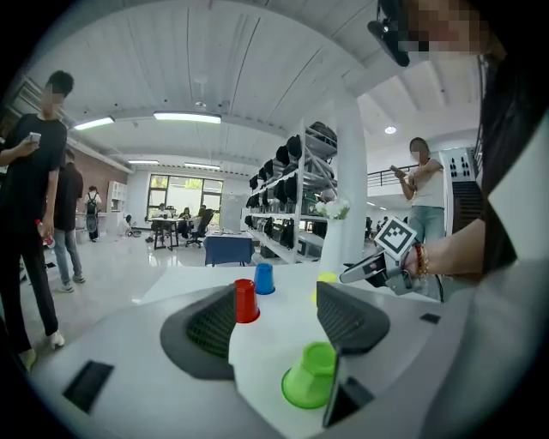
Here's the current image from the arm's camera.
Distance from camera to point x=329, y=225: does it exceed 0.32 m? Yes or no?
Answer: Yes
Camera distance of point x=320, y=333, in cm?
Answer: 20.3 cm
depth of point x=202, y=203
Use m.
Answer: 4.475 m
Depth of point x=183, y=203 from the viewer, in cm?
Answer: 421.0 cm
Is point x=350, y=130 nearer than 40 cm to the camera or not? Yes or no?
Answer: No
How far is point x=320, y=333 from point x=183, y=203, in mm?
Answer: 5390 mm
